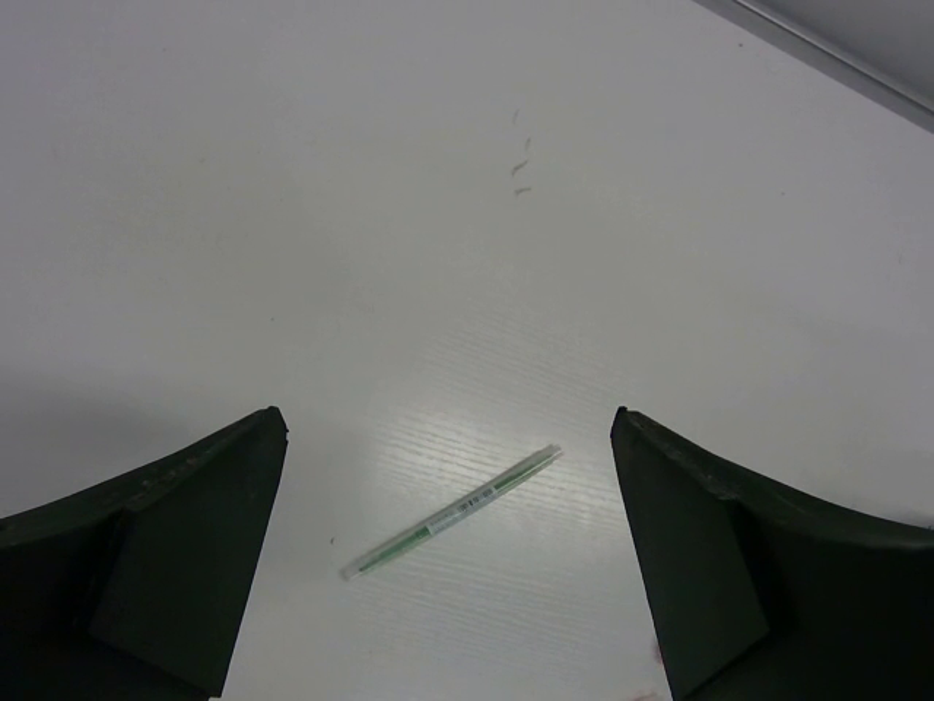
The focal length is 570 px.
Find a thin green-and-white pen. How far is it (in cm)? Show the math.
Position in the image: (527, 468)
Edge pixels: (345, 578), (561, 448)
Size in pixels = sqrt((561 - 345)^2 + (578 - 448)^2) = 252 px
True size: about 15.6 cm
Distance from the camera = focal length * true size / size in pixels = 570 * 15.6 / 252 = 35.3 cm
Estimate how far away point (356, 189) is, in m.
0.37
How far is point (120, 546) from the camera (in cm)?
8.0
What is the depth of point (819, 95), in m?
0.51
